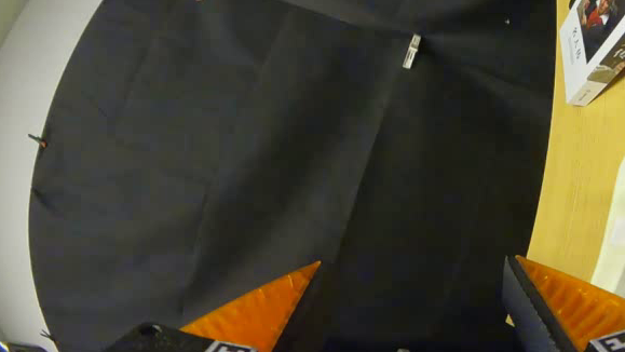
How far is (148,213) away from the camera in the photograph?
35.29 inches

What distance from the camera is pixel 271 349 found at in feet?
0.29

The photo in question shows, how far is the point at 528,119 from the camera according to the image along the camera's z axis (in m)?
0.84

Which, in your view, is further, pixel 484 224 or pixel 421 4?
pixel 484 224

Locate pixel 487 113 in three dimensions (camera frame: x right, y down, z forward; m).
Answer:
(0.469, -0.188, 0.859)

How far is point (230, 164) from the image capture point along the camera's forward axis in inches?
35.55

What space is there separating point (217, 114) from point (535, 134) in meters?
0.88

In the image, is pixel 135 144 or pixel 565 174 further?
pixel 135 144

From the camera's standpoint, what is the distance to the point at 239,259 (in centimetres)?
87.9

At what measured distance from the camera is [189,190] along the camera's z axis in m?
0.90

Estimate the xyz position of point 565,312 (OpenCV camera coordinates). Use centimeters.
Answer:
(7.1, 5.3, 8.2)

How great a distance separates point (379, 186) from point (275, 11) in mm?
647

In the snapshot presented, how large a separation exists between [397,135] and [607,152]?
55.7 centimetres

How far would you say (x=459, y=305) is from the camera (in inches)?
33.51

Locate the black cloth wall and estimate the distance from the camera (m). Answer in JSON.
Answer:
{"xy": [279, 129], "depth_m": 0.909}

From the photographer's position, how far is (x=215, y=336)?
0.312ft

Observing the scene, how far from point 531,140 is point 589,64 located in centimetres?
54.7
